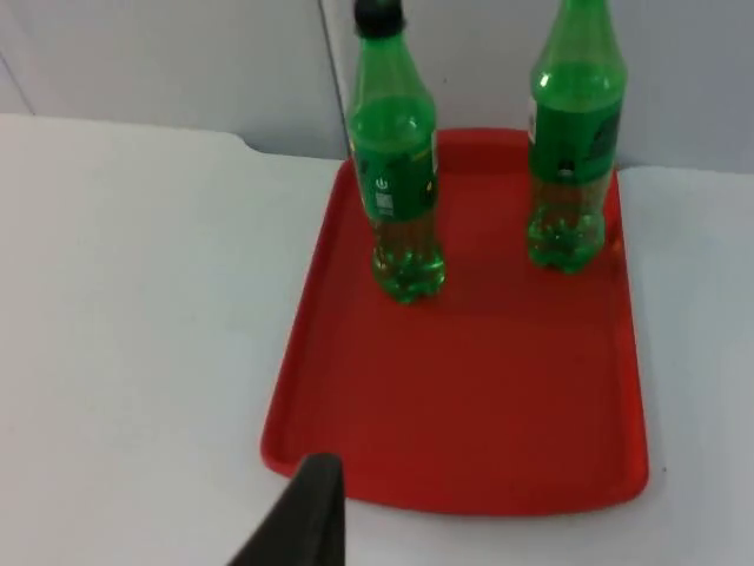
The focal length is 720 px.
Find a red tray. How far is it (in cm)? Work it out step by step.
Pixel: (485, 397)
Endpoints: (295, 322), (632, 322)
Span in the image = 632 - 295 = 337 px
True span ≈ 25.5 cm
Depth = focal length · true span / span in the image = 720 · 25.5 / 337 = 54.5 cm
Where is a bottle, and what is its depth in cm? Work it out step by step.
Pixel: (391, 118)
Endpoints: (352, 153), (435, 148)
Span in the image = √((435 - 352)² + (153 - 148)²) = 83 px
True span ≈ 5.5 cm
Depth = focal length · true span / span in the image = 720 · 5.5 / 83 = 47.7 cm
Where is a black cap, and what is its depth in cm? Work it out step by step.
Pixel: (389, 20)
Endpoints: (355, 19), (403, 19)
Span in the image = 403 - 355 = 48 px
True span ≈ 2.8 cm
Depth = focal length · true span / span in the image = 720 · 2.8 / 48 = 42.0 cm
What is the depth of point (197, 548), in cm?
46.5
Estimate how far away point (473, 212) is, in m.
0.643
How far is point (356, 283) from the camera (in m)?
0.602
